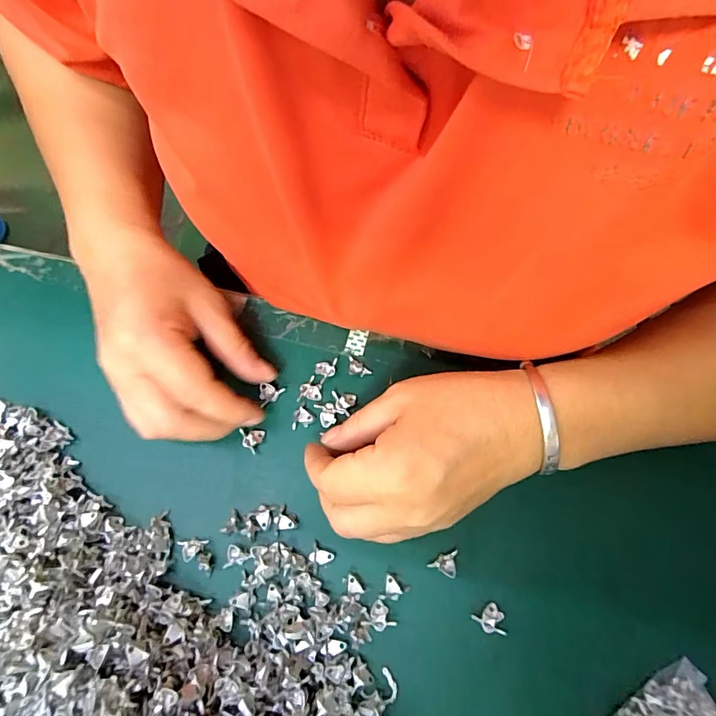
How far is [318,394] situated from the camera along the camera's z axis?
27.9 cm

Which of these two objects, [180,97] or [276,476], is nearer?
[180,97]

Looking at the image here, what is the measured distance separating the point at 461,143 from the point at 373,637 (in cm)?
24.1

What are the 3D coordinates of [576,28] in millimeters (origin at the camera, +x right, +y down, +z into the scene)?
(51, -76, 104)

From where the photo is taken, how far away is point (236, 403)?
0.789 feet

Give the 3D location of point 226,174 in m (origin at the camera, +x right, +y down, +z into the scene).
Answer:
(-0.057, -0.080, 0.195)

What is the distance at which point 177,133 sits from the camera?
0.622 feet

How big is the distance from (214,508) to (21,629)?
9.9 cm

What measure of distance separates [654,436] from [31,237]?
1515 millimetres

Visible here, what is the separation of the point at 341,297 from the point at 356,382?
75 mm

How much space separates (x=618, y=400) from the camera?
19.7 centimetres

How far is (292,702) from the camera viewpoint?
0.211m

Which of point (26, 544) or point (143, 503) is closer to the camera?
point (26, 544)

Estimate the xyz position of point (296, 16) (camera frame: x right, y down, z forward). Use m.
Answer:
(-0.017, -0.096, 0.127)

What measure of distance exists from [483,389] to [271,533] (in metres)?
0.149

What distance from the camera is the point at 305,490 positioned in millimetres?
263

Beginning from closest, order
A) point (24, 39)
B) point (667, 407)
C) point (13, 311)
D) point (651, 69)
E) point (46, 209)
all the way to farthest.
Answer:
point (651, 69)
point (667, 407)
point (24, 39)
point (13, 311)
point (46, 209)

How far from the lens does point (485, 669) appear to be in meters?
0.229

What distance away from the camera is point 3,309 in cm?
31.5

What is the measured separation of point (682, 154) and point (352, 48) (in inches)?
3.75

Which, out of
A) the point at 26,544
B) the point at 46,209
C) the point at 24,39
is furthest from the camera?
the point at 46,209

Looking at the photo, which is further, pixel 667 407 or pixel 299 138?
pixel 667 407

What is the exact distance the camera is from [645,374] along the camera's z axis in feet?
0.648
